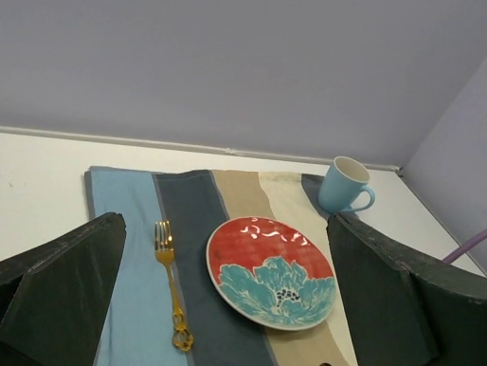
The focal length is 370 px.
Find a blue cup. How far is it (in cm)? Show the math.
Pixel: (348, 176)
Opposite edges: (321, 184), (366, 184)
Size in the image = 366 − 321 = 45 px
Physical size ≈ 8.9 cm
Distance = focal length × physical size / size in the image = 370 × 8.9 / 45 = 73.2 cm
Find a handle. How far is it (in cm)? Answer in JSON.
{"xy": [367, 190], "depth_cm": 74.2}
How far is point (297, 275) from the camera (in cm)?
60.2
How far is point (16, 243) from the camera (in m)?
0.497
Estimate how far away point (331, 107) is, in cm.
86.8
